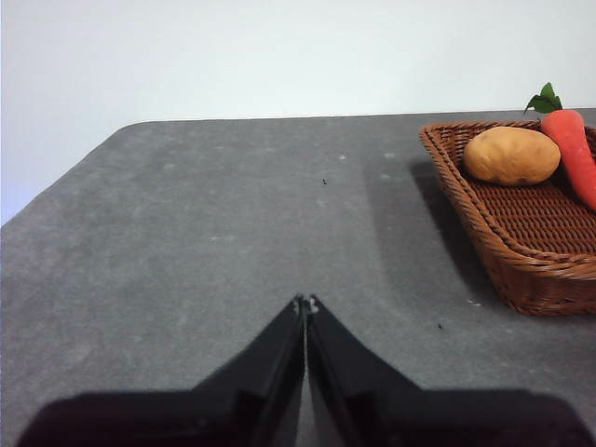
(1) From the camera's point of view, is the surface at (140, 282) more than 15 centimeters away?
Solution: Yes
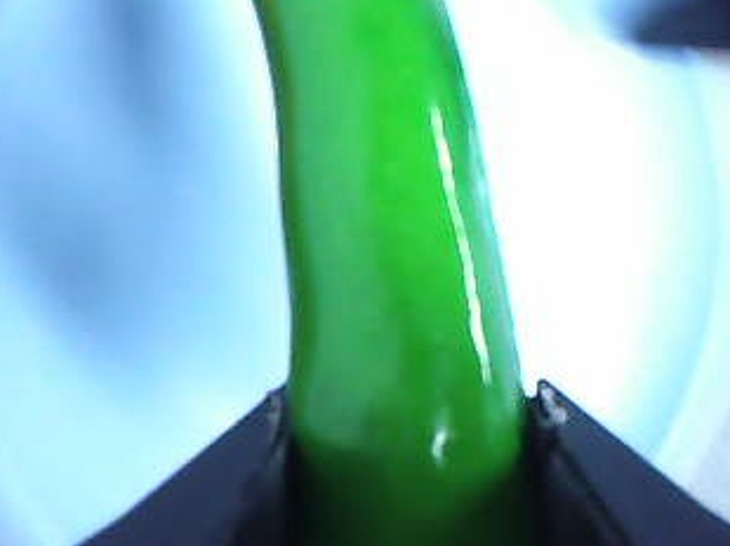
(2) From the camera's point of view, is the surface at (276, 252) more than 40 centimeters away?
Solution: No
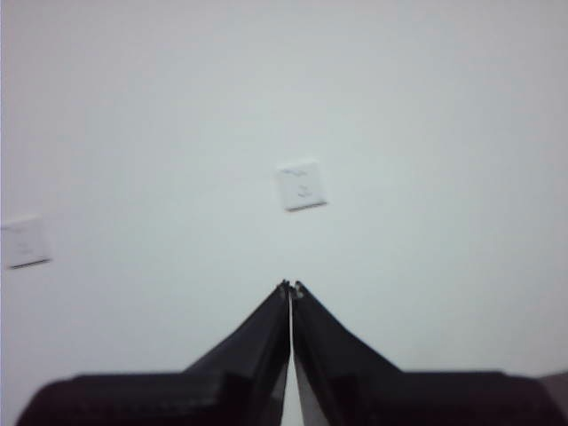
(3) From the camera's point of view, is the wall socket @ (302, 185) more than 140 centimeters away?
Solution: No
